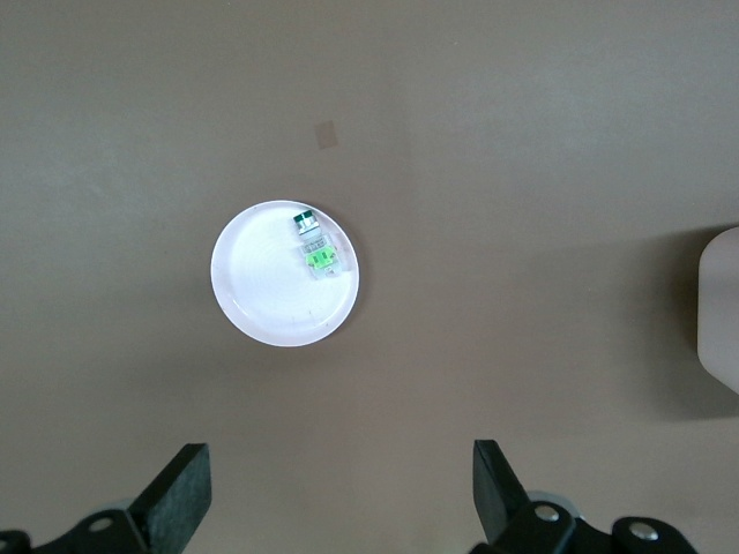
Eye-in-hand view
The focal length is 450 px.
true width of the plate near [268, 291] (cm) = 18.5
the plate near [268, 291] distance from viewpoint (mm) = 575
